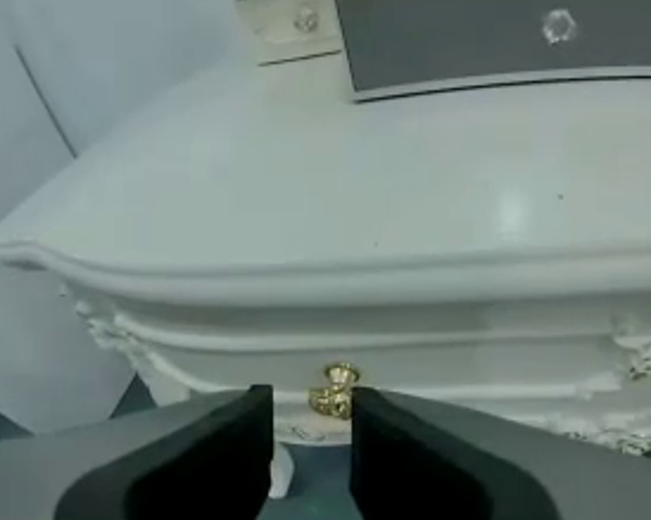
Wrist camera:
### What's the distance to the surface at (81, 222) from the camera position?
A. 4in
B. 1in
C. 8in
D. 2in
C. 8in

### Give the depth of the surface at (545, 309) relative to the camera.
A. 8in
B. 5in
B. 5in

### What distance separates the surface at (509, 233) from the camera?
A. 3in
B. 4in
B. 4in

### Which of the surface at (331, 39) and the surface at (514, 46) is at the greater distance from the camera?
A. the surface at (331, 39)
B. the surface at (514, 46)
A. the surface at (331, 39)

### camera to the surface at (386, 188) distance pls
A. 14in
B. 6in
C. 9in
B. 6in

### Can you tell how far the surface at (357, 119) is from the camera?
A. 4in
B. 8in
B. 8in

